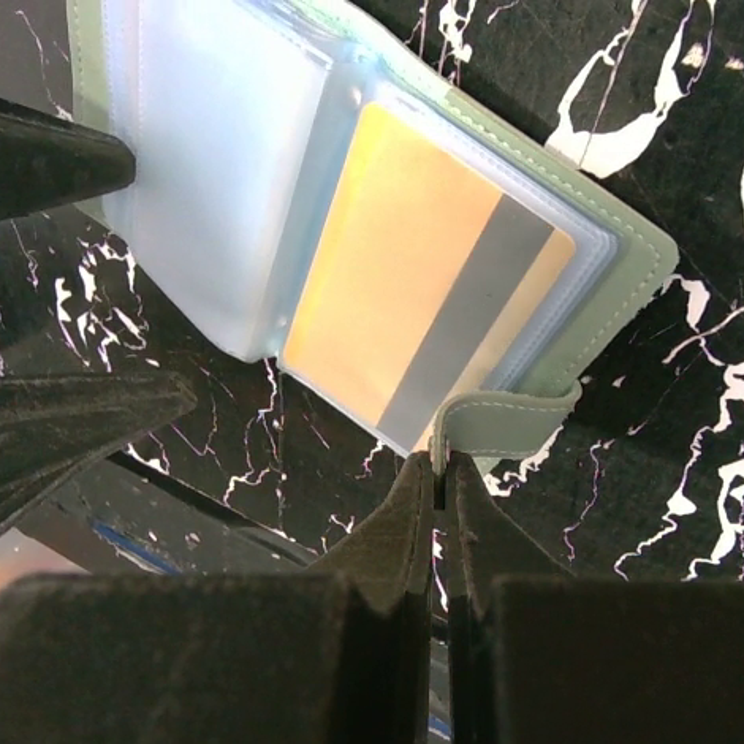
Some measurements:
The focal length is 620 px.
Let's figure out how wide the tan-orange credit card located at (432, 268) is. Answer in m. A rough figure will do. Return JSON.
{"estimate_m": 0.06}
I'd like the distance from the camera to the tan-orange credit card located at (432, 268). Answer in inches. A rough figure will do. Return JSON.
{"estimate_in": 6}
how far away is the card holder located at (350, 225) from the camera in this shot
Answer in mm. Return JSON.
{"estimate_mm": 151}
